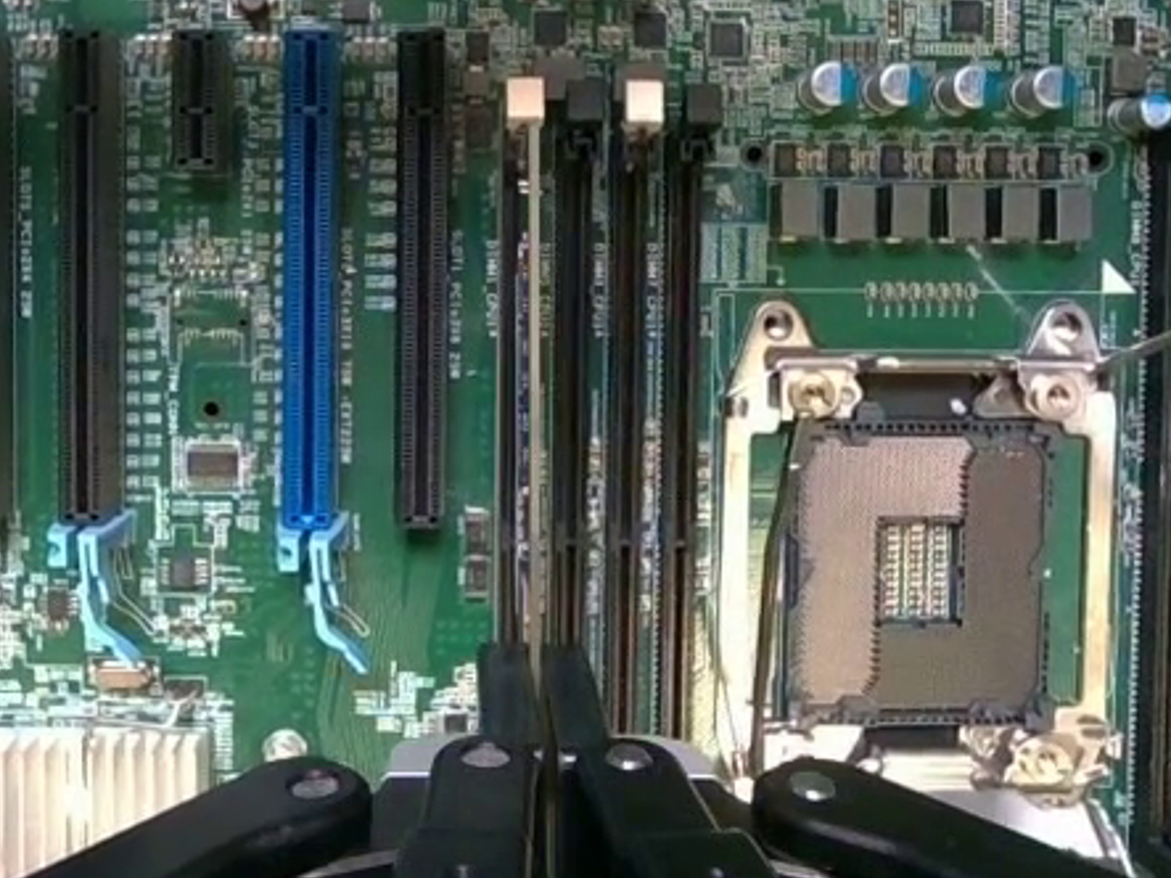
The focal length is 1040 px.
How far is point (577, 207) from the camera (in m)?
0.196
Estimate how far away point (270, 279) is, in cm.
19.8
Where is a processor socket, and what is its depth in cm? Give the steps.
Position in the image: (918, 556)
Opposite edges: (716, 550), (1115, 554)
Size in pixels = sqrt((1115 - 716)^2 + (554 - 550)^2) = 399 px
Physical size: about 7.9 cm
Depth = focal length * physical size / size in pixels = 1040 * 7.9 / 399 = 20.6 cm
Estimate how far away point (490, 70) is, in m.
0.197
